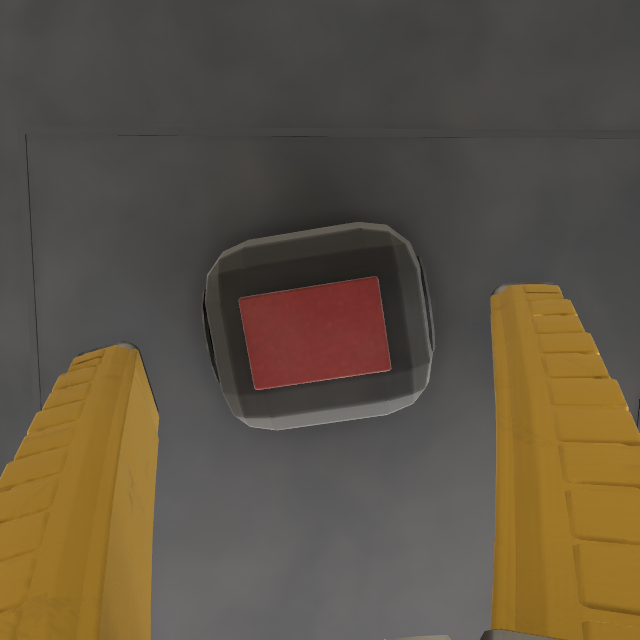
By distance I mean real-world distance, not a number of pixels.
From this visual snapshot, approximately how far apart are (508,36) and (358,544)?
0.21m

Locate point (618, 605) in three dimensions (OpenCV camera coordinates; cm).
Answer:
(3.2, 3.1, 5.8)

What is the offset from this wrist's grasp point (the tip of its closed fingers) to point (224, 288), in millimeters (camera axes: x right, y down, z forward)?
(-30, -21, 3)

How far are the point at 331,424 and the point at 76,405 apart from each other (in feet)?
0.38

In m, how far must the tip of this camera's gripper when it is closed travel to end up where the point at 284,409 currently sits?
0.02

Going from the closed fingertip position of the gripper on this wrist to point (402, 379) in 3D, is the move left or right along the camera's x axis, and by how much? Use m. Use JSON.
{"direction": "right", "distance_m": 0.027}

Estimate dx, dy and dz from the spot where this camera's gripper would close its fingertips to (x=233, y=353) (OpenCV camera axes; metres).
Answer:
(-0.027, 0.000, 0.005)

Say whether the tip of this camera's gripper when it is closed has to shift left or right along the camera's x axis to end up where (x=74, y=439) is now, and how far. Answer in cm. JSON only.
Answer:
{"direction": "left", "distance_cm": 5.1}

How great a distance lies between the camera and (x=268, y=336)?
16.8cm

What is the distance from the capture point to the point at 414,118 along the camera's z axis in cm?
20.3

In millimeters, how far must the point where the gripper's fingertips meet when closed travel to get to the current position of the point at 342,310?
16

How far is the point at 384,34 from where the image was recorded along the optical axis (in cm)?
19.9

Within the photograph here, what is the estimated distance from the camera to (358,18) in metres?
0.20

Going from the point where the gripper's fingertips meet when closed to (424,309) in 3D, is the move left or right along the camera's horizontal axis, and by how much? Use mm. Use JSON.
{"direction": "right", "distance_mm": 36}

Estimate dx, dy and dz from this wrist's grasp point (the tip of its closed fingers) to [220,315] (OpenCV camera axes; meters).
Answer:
(-0.031, -0.013, 0.005)

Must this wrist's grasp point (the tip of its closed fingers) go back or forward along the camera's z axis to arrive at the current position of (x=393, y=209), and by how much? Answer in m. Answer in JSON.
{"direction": "forward", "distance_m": 0.040}

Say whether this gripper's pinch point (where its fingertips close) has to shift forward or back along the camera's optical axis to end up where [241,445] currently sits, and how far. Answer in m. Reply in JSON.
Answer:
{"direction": "forward", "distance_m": 0.055}

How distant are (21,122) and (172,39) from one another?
68mm

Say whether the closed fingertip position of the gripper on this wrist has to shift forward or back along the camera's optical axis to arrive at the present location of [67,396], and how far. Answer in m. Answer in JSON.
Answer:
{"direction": "back", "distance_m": 0.036}

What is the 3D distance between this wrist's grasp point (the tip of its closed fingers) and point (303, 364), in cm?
0.5
